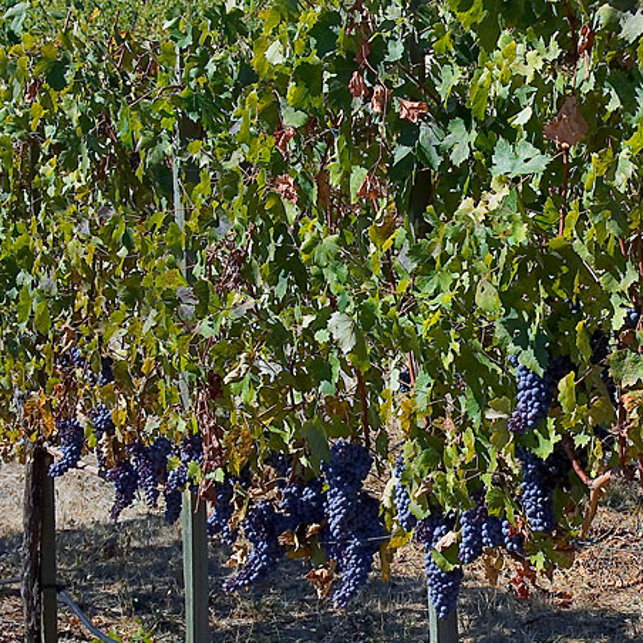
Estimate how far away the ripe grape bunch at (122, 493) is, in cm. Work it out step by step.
Endpoints: (114, 465), (118, 519)
Real size ≈ 20.3 cm
Size in the image = sqrt((118 - 114)^2 + (519 - 465)^2) = 54 px
Focal length ≈ 1300 px
Depth = focal length * real size / size in the image = 1300 * 20.3 / 54 = 488.7 cm
